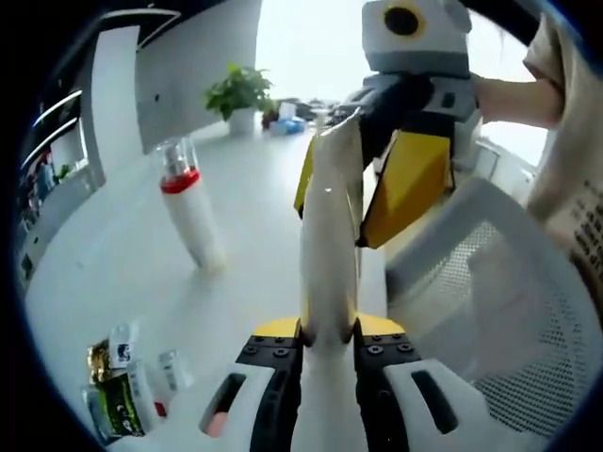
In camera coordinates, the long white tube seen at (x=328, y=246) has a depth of 74 millimetres.
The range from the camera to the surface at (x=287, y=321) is 105 millimetres.
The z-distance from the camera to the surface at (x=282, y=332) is 93 millimetres.
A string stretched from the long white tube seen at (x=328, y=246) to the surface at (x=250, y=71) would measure 1045 millimetres.
